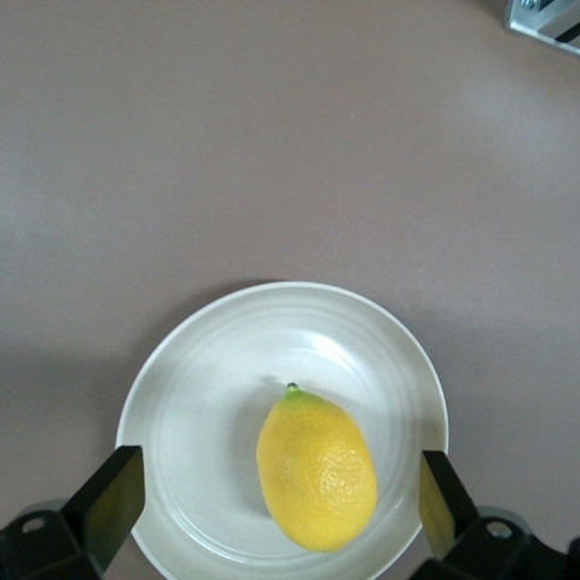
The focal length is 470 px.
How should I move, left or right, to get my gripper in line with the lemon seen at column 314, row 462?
Right.
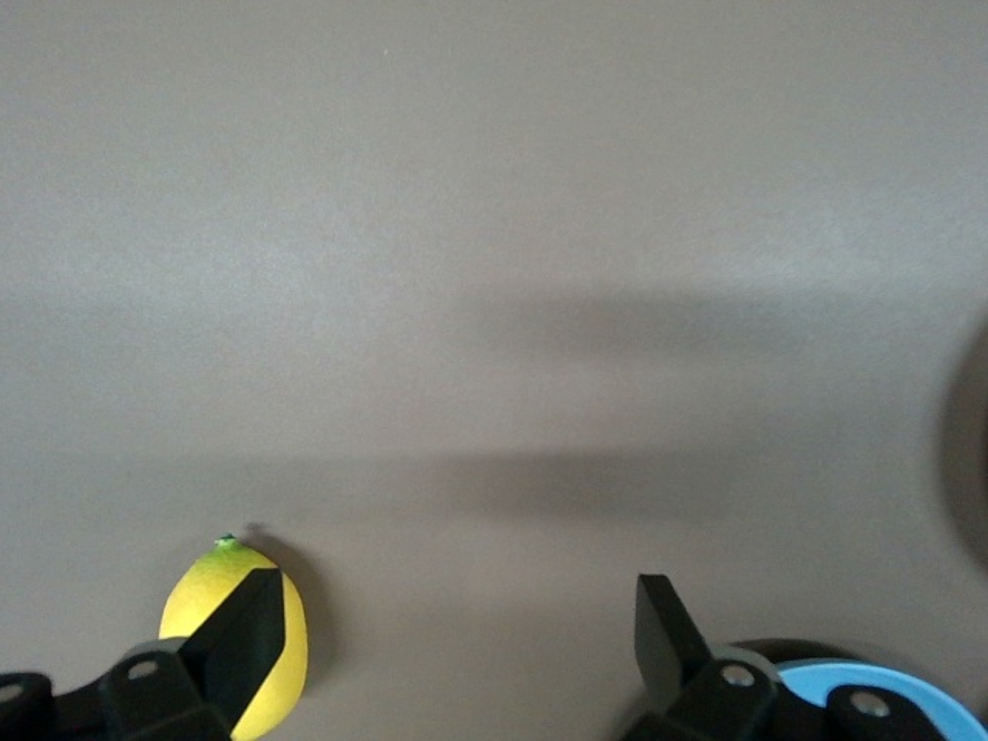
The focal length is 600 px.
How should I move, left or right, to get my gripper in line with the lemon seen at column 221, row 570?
Left.
